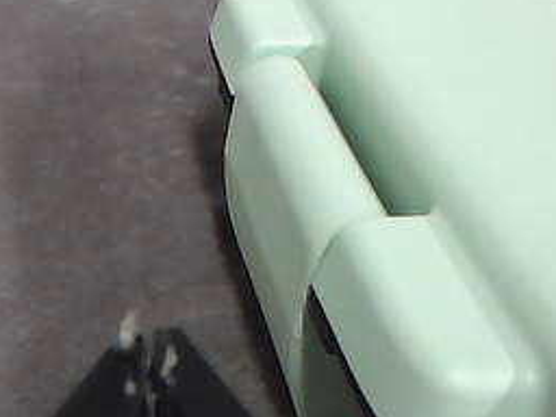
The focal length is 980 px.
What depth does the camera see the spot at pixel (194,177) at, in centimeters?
35.1 cm

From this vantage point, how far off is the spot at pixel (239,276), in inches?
12.3 in

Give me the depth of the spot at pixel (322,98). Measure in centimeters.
28.2 cm

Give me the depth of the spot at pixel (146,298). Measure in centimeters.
29.7 cm

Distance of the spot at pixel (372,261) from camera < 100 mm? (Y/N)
N

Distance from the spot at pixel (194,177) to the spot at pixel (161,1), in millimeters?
139 mm

